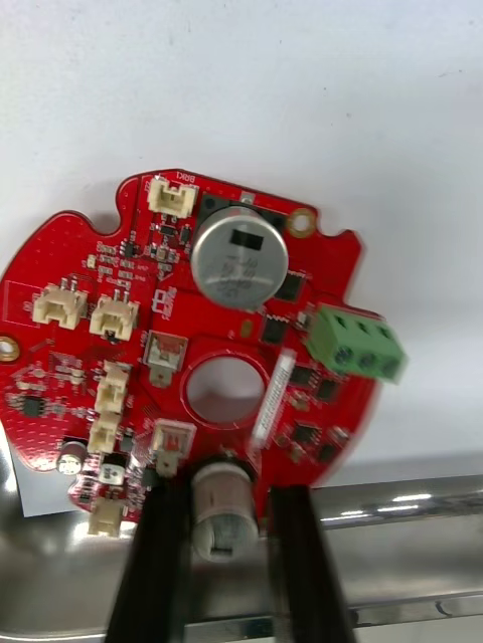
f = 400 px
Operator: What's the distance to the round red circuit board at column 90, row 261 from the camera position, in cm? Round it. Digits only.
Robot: 8
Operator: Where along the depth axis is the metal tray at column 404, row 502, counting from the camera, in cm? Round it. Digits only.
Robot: 13
